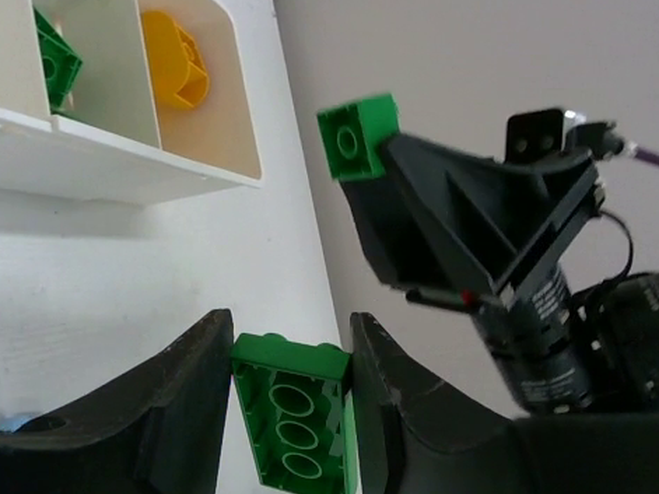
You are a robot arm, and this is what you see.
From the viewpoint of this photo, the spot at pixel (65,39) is 35.5 centimeters away.
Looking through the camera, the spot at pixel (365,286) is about 80.7 centimeters away.
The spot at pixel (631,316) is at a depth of 28.6 centimeters.
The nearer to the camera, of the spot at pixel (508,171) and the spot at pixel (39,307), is the spot at pixel (508,171).
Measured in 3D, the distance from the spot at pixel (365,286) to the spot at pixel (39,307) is 55.0 centimeters.
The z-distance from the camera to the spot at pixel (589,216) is 28.5 centimeters.
